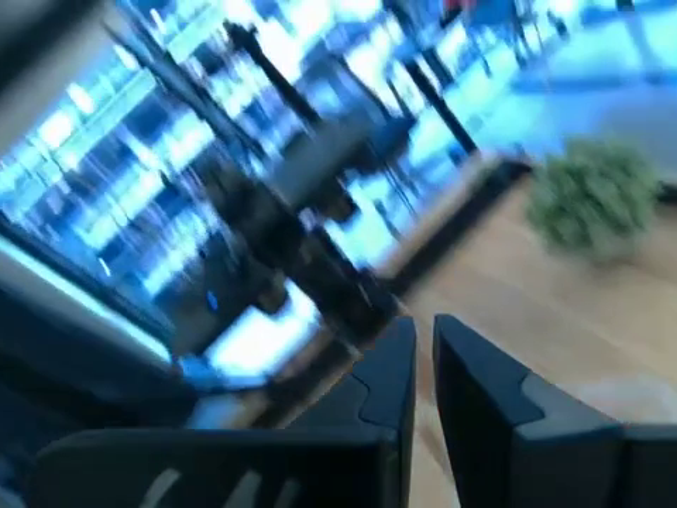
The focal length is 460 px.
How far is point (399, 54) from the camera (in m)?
2.65
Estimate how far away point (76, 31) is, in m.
2.75
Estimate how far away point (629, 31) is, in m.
2.69
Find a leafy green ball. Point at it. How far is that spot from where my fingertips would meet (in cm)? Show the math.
Where the fingertips would meet: pixel (423, 334), depth ≈ 10.9 cm
Leafy green ball: pixel (595, 184), depth ≈ 48.6 cm
Ahead = object depth - fingertip depth = 48.6 - 10.9 = 37.7 cm
Right of the fingertips ≈ 22.1 cm
Down from the fingertips ≈ -9.6 cm
Total distance = √(ahead² + right² + down²) = √(37.7² + 22.1² + (-9.6)²) = 44.7 cm
